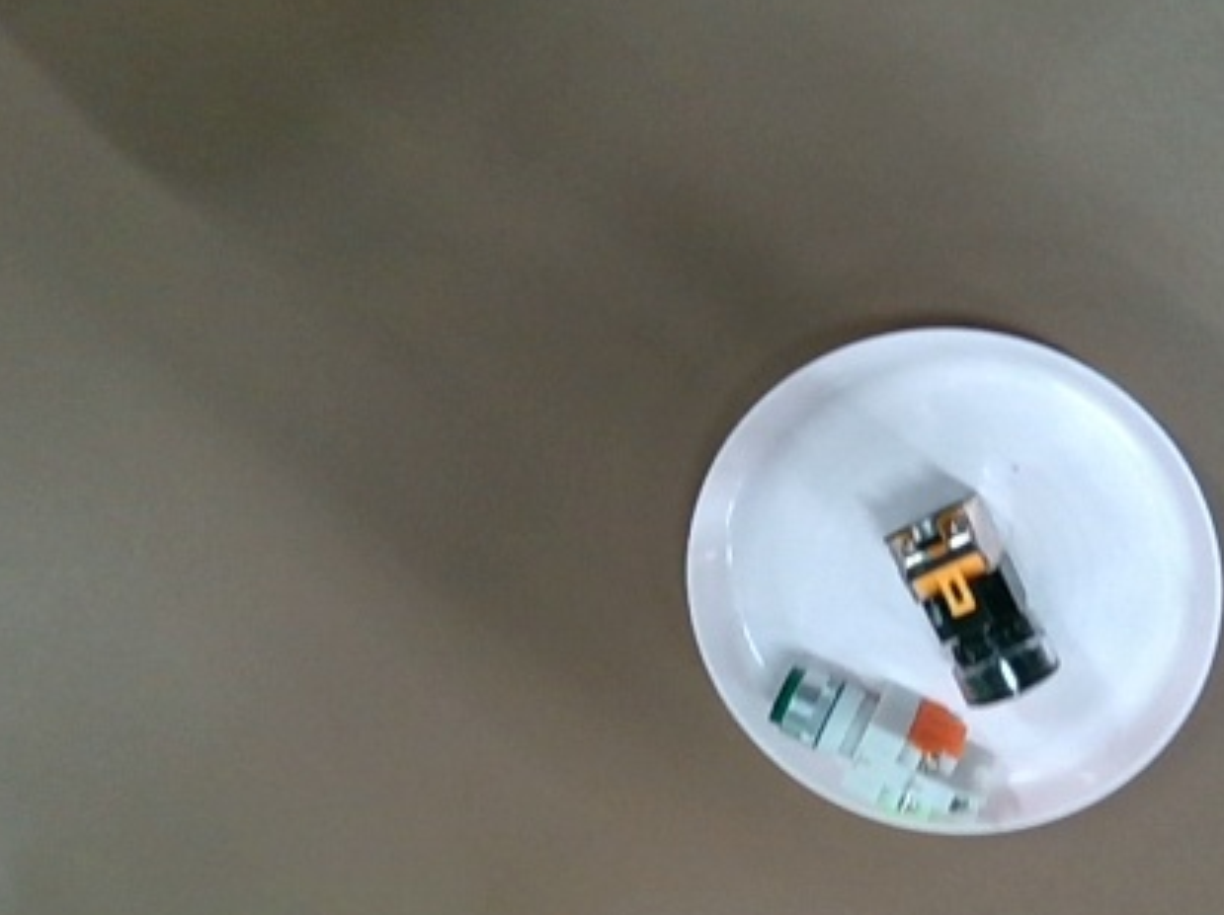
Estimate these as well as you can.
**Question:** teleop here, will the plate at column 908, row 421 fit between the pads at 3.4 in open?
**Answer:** No.

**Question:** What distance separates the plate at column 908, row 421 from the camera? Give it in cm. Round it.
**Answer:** 39

